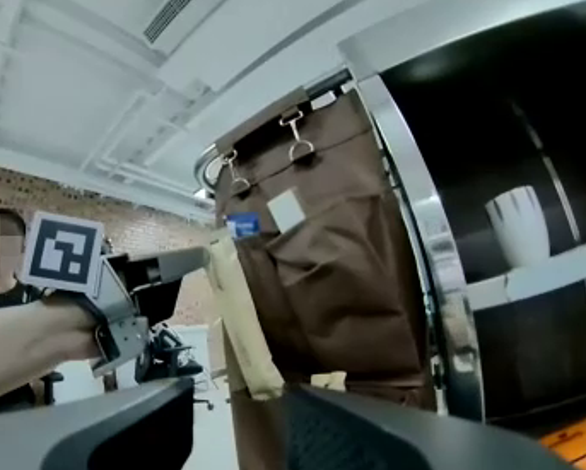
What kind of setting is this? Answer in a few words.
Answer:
Indoor room with white ceiling
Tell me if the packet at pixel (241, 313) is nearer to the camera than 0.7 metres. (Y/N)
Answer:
Y
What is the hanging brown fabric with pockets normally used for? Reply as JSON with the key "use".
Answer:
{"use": "holding and storing small items"}
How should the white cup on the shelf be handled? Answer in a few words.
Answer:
Gently, keeping it upright
